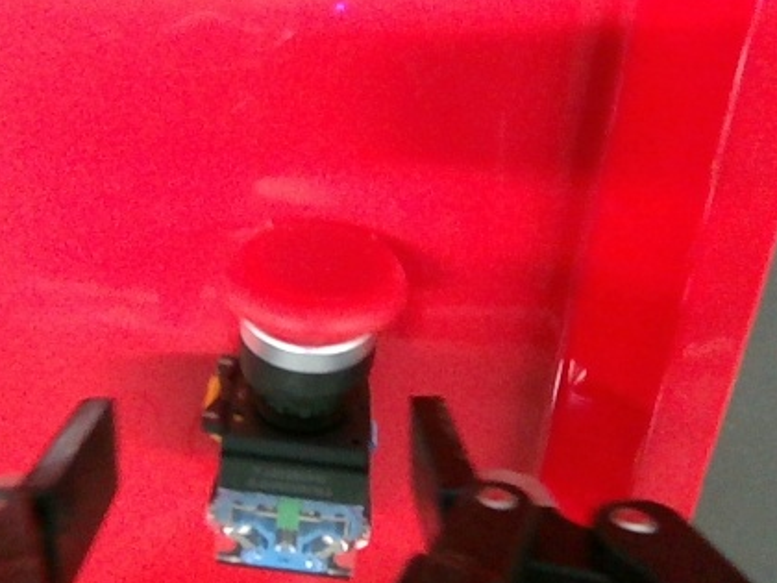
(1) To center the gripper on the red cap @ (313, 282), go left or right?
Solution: right
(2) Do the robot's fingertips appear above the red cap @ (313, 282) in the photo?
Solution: no
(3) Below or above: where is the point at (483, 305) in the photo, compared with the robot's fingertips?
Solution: above
